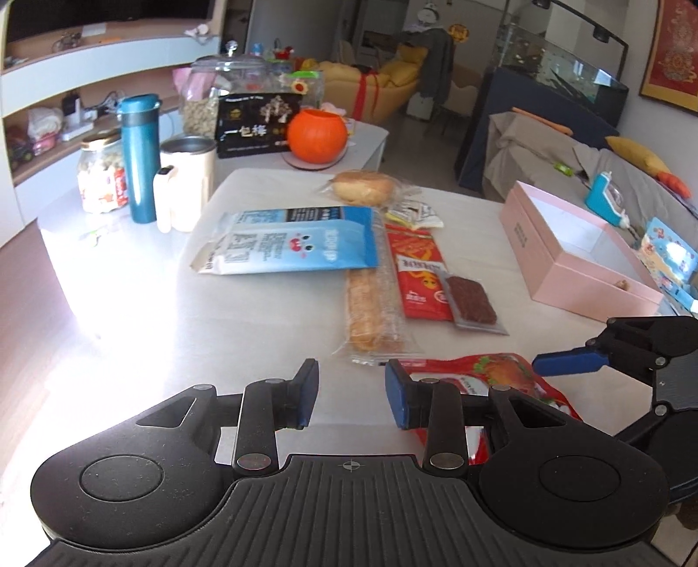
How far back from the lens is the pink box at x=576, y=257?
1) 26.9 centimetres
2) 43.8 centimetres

1) 26.9 centimetres

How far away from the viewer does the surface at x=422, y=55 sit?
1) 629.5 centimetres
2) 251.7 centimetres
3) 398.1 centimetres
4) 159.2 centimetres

4) 159.2 centimetres

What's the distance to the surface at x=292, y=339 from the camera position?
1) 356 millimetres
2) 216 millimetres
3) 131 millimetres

2) 216 millimetres

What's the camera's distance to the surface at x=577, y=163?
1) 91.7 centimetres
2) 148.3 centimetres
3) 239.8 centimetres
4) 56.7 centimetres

2) 148.3 centimetres

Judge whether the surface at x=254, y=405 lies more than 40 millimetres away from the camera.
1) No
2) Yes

2) Yes

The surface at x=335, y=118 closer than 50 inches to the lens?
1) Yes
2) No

1) Yes

